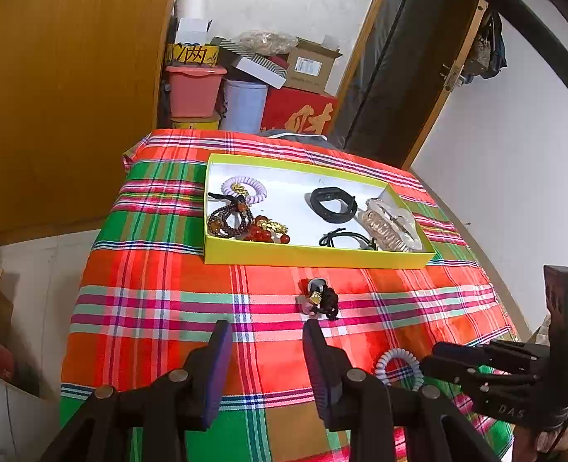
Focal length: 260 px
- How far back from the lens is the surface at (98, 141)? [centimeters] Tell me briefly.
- The camera is 56.2 cm from the surface at (98, 141).
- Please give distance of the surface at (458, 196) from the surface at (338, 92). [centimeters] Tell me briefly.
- The distance is about 119.1 cm.
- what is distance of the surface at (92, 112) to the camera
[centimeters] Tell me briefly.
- Its depth is about 49.2 cm.
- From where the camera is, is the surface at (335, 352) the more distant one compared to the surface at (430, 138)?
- No.
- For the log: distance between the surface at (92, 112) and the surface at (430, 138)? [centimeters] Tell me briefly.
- Close to 220.4 cm.
